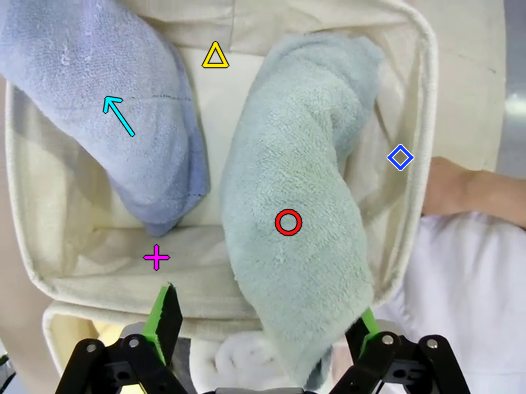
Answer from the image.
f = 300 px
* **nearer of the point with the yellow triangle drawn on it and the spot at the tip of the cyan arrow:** spot at the tip of the cyan arrow
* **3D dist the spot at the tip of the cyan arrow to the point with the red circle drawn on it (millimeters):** 122
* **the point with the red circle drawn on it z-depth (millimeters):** 128
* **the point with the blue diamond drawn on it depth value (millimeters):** 220
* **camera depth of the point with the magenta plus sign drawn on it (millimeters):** 247
